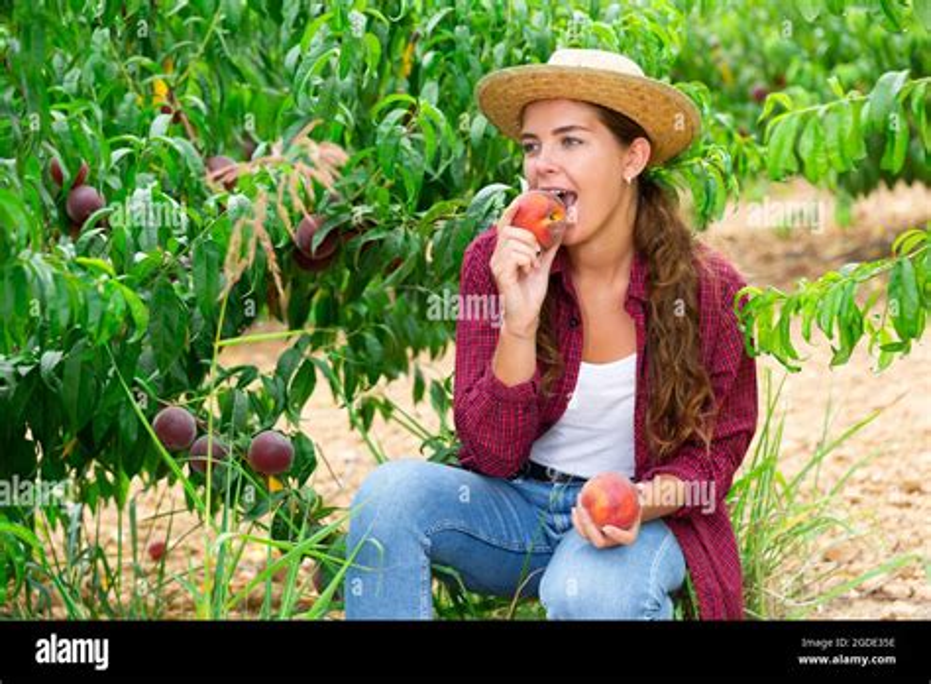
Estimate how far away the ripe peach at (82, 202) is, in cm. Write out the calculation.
Endpoints: (68, 217), (98, 191)
True size ≈ 8.4 cm
Apparent size = √((98 - 68)² + (217 - 191)²) = 40 px
Focal length ≈ 2690 px
Depth = focal length × true size / apparent size = 2690 × 8.4 / 40 = 564.9 cm
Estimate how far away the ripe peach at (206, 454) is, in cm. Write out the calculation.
Endpoints: (189, 454), (228, 454)
True size ≈ 8.1 cm
Apparent size = 228 - 189 = 39 px
Depth = focal length × true size / apparent size = 2690 × 8.1 / 39 = 558.7 cm
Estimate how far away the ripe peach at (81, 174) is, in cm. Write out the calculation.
Endpoints: (83, 161), (74, 188)
True size ≈ 6.1 cm
Apparent size = √((83 - 74)² + (188 - 161)²) = 28 px
Depth = focal length × true size / apparent size = 2690 × 6.1 / 28 = 586.0 cm
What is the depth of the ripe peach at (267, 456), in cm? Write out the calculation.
Endpoints: (247, 453), (294, 453)
True size ≈ 9.6 cm
Apparent size = 294 - 247 = 47 px
Depth = focal length × true size / apparent size = 2690 × 9.6 / 47 = 549.4 cm
